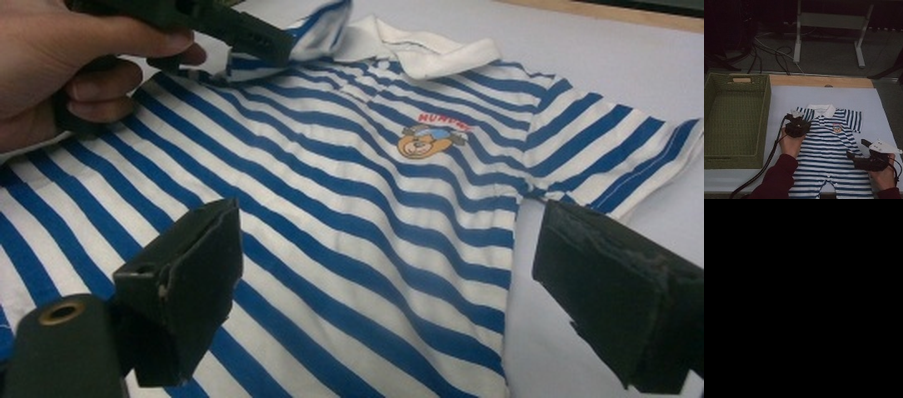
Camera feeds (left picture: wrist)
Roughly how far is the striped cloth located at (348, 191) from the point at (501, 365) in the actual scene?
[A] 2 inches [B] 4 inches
[B]
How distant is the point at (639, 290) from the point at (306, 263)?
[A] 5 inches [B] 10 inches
[A]
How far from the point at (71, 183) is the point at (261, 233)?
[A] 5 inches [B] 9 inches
[A]
